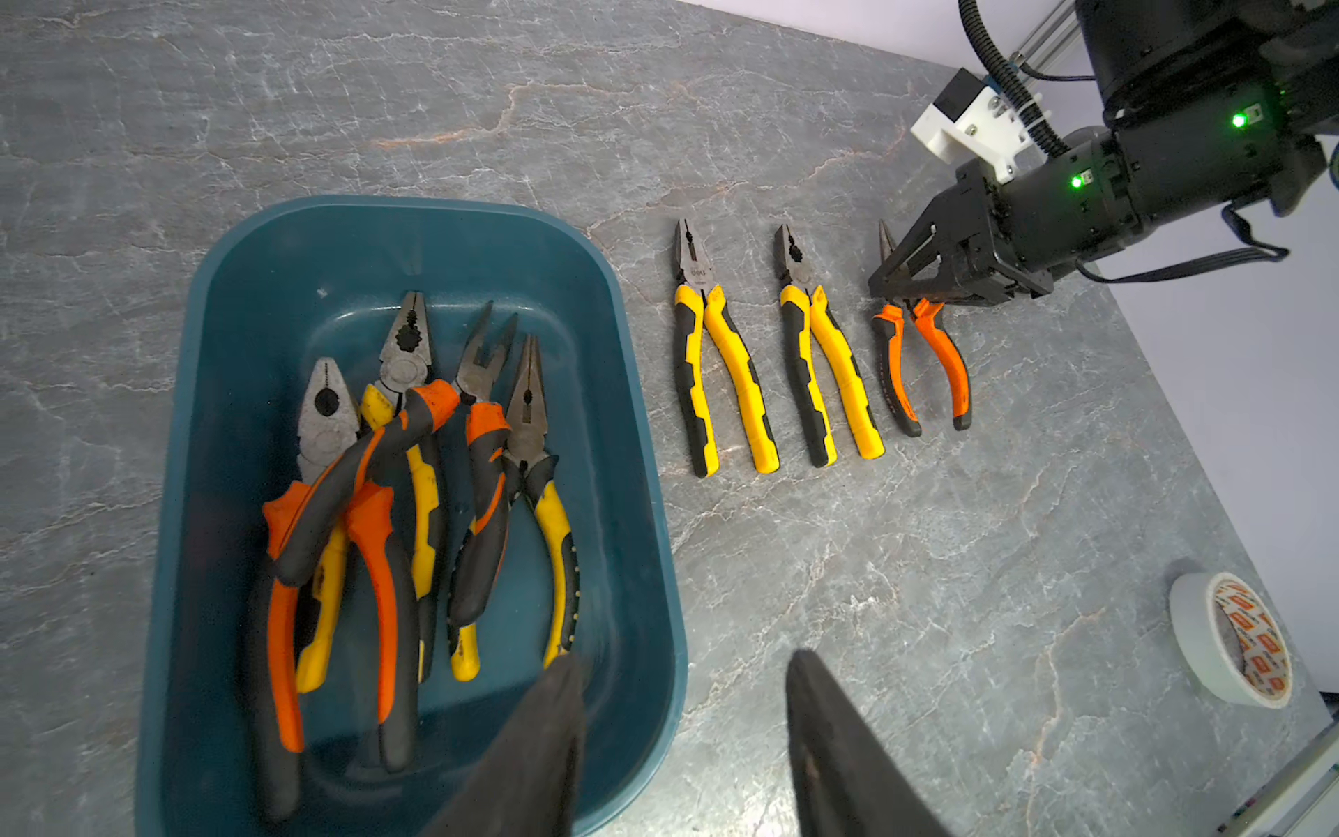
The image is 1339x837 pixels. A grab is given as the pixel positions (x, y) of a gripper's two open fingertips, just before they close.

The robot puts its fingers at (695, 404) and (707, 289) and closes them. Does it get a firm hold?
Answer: No

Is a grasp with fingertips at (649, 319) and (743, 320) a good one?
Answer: Yes

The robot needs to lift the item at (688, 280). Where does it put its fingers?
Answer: [[644, 349], [756, 341]]

